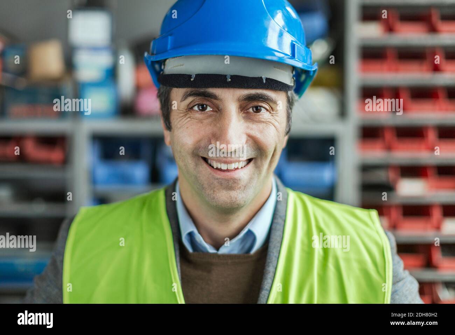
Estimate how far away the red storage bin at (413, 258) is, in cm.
257.2
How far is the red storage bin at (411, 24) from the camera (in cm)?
252.5
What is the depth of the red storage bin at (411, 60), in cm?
253.9
